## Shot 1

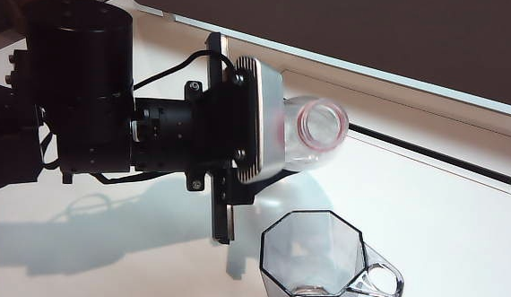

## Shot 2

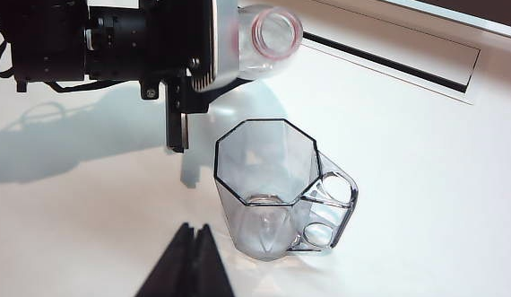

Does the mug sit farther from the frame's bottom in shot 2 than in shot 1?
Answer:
Yes
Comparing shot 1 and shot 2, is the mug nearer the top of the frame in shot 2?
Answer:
Yes
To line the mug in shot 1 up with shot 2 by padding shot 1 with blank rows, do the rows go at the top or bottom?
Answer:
Bottom
